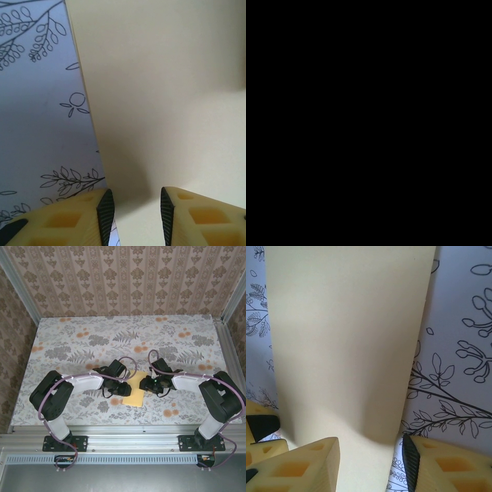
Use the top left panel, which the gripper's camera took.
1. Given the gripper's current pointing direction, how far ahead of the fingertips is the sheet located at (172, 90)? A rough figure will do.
The sheet located at (172, 90) is 2 centimeters ahead.
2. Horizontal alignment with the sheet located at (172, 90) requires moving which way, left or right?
That's right.
